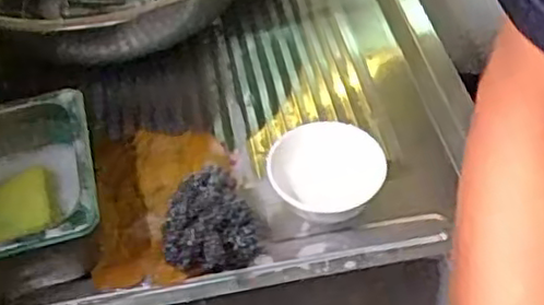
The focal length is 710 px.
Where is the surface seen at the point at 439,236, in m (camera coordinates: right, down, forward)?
(0.143, 0.071, 0.624)

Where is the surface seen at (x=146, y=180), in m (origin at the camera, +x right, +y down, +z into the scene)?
(-0.117, 0.026, 0.659)

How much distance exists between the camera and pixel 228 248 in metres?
0.598

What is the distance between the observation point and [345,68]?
942 mm

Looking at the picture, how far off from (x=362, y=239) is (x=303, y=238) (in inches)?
2.01

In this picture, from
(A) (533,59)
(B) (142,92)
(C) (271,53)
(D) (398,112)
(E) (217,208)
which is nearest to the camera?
(A) (533,59)

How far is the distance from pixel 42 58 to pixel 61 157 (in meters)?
0.154

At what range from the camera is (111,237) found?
62.8 centimetres

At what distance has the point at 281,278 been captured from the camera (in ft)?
2.029

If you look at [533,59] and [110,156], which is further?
[110,156]

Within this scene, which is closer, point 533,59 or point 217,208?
point 533,59

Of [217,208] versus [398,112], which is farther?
[398,112]

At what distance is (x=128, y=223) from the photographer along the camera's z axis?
2.083 ft

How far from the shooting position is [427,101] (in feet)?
3.294

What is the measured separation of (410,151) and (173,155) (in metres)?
0.431

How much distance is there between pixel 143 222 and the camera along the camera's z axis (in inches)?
25.10

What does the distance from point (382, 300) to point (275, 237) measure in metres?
0.214

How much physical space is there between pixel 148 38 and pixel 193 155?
0.157 meters

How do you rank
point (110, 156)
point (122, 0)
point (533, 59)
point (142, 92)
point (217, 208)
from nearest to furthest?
point (533, 59), point (217, 208), point (110, 156), point (122, 0), point (142, 92)

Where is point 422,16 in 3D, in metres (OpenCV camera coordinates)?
(0.200, -0.181, 0.957)

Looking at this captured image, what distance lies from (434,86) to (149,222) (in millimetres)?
509

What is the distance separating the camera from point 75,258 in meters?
0.620

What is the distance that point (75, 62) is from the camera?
74.8cm
